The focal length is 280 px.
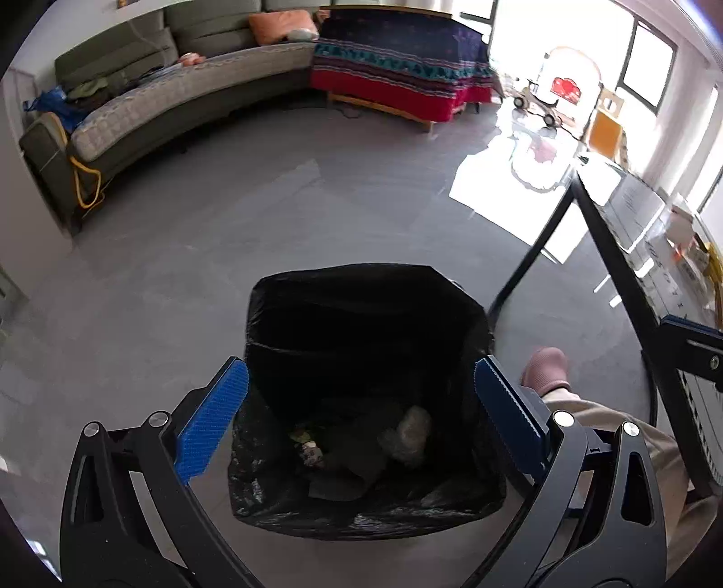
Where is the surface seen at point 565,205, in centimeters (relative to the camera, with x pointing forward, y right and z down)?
(42.6, 39.6, -16.5)

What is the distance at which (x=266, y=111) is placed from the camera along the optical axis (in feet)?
4.478

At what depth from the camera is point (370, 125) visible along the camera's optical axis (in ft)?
4.218

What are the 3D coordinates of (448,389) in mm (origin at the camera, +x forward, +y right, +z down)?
(390, 129, 150)

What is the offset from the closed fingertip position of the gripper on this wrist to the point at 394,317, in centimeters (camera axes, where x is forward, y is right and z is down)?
(29.2, 4.8, 0.7)

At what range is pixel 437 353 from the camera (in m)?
0.411

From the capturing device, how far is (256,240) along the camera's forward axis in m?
0.744

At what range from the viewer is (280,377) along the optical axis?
1.272 ft

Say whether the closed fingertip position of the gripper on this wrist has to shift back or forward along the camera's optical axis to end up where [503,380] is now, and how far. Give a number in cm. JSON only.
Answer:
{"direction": "back", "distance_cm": 4.4}

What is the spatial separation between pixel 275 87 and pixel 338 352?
1507mm

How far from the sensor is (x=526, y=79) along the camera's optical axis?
6.470 ft

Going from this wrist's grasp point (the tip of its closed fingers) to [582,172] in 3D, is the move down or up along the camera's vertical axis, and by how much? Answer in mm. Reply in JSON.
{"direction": "up", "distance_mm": 219}

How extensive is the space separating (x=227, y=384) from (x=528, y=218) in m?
1.146

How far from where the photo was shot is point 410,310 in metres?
0.413

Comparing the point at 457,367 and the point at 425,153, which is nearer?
the point at 457,367

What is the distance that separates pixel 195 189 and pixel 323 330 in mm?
862

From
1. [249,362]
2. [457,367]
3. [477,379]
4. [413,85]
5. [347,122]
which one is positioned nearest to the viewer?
[477,379]

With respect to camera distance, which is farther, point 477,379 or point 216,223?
point 216,223

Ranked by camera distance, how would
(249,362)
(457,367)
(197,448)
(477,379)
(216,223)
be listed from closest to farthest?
1. (197,448)
2. (477,379)
3. (249,362)
4. (457,367)
5. (216,223)

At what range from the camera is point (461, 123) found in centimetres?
149.9

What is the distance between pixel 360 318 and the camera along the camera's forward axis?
0.426 m

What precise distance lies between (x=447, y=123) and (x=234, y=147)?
4.022ft

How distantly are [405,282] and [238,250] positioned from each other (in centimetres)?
52.5

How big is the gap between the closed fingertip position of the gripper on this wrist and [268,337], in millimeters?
289

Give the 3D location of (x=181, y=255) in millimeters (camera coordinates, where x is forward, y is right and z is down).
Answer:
(691, -532, -101)

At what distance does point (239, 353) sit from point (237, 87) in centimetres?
130.4

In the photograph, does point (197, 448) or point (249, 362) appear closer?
point (197, 448)
